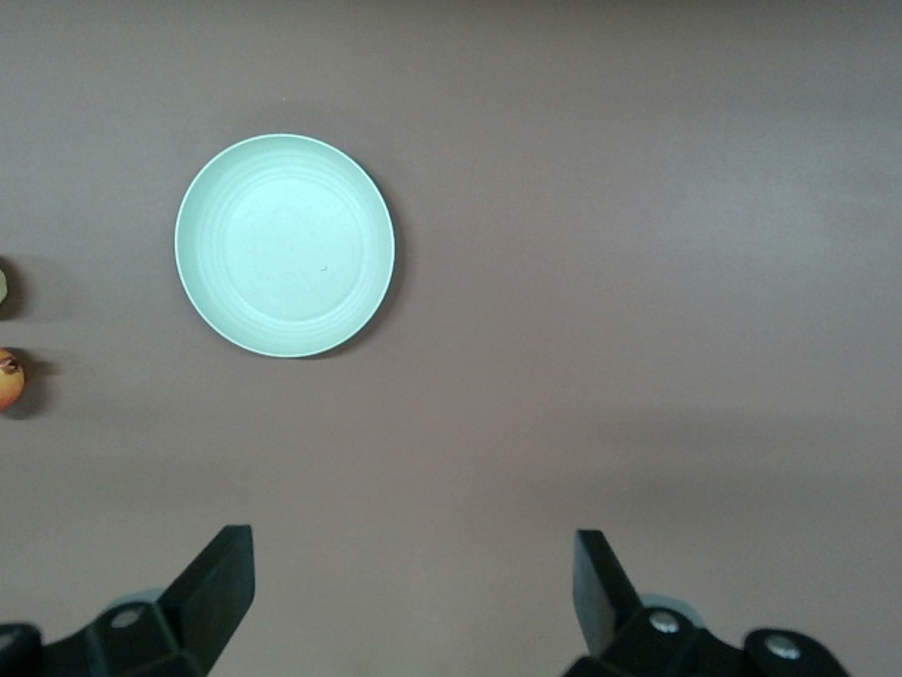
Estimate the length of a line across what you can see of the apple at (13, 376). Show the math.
True span ≈ 5.2 cm
Opposite edges: (13, 354), (13, 404)
Span in the image = 404 − 354 = 50 px
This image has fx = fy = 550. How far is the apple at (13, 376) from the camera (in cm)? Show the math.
Depth = focal length × true span ÷ span in the image = 550 × 5.2 ÷ 50 = 57.2 cm
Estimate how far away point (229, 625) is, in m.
0.13
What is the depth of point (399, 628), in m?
0.63
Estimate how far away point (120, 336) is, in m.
0.59
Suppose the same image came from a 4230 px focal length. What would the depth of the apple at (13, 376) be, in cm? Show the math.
Depth = focal length × true span ÷ span in the image = 4230 × 5.2 ÷ 50 = 439.9 cm
